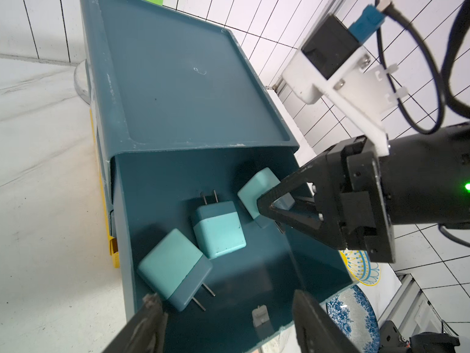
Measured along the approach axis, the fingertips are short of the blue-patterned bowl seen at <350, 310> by 19.4 centimetres.
